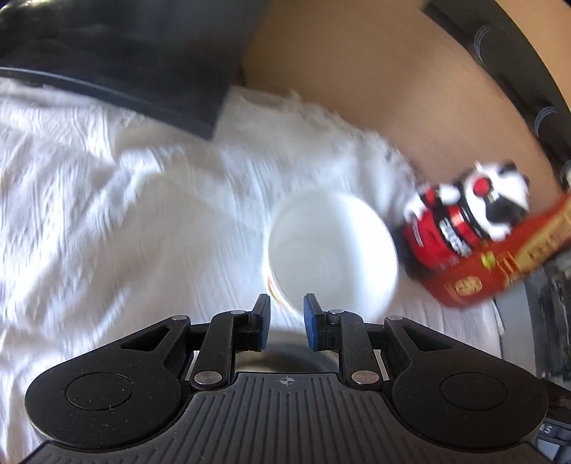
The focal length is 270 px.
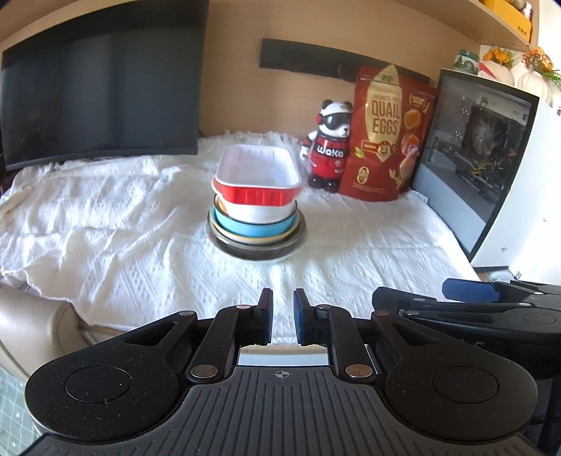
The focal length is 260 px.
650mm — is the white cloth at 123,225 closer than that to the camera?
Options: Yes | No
Yes
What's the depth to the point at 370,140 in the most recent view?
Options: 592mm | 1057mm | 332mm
592mm
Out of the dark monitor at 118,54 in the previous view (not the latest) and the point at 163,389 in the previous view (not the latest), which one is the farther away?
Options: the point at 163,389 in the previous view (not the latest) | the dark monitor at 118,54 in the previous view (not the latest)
the dark monitor at 118,54 in the previous view (not the latest)
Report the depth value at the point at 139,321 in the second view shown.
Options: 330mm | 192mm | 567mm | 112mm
330mm
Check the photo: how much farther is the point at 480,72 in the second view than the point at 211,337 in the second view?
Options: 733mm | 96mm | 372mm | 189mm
372mm
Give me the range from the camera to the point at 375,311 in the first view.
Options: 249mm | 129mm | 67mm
249mm
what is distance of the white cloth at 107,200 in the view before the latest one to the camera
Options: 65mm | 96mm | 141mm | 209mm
209mm
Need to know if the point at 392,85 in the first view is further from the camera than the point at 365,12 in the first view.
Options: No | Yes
Yes
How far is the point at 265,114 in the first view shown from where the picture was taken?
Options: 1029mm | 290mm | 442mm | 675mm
290mm
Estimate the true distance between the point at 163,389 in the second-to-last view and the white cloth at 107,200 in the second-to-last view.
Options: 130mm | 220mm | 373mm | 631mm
220mm
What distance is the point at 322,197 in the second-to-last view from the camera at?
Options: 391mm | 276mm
276mm
